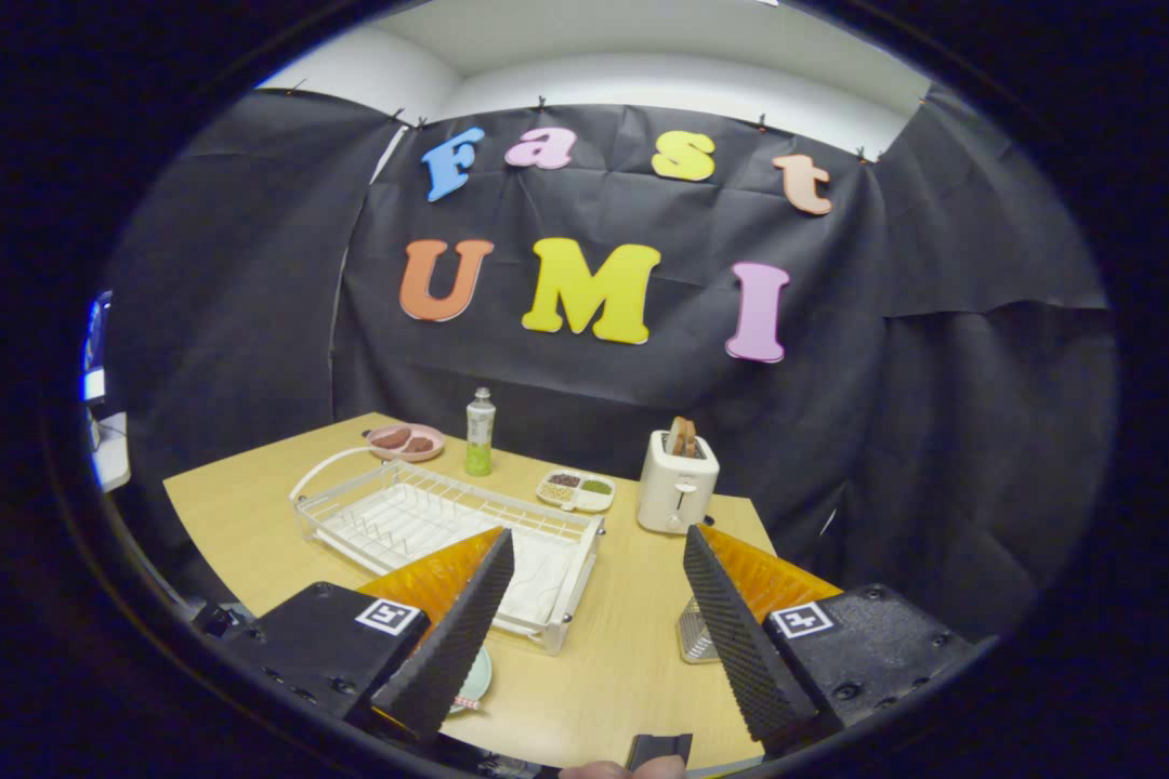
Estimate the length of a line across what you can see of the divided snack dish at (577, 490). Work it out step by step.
True span ≈ 15.6 cm
Edge pixels: (539, 484), (612, 500)
Apparent span = √((612 - 539)² + (500 - 484)²) = 75 px
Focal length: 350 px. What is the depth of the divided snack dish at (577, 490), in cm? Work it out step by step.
Distance from the camera = focal length × true span / apparent span = 350 × 15.6 / 75 = 72.8 cm
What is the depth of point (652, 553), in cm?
53.0
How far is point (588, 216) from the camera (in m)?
0.795
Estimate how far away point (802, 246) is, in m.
0.746
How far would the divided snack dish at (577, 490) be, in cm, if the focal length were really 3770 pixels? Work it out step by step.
Distance from the camera = focal length × true span / apparent span = 3770 × 15.6 / 75 = 784.2 cm
